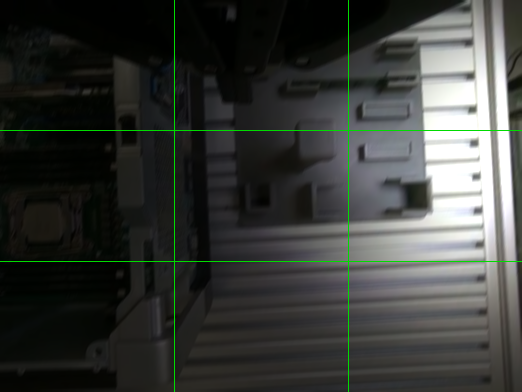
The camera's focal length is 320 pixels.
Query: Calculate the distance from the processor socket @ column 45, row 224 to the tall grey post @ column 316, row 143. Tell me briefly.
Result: I'd say 31.1 cm.
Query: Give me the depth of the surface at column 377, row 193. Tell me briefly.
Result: 37.0 cm from the camera.
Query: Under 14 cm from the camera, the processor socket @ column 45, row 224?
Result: no
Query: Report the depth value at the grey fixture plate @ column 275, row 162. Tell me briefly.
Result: 36.9 cm or so.
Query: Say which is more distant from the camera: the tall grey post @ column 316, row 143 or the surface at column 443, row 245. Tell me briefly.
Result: The surface at column 443, row 245.
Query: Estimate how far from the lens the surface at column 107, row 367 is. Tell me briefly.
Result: 21.0 cm or so.
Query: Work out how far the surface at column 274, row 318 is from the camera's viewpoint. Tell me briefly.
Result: Estimated at 37.9 cm.
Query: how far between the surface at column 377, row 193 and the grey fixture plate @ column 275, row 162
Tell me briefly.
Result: I'd say 12.2 cm.
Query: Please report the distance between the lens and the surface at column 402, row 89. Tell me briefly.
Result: Estimated at 36.1 cm.
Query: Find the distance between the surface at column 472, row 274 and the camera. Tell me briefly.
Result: Estimated at 38.2 cm.
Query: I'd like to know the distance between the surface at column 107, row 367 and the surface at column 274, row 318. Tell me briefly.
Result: They're about 20.9 cm apart.
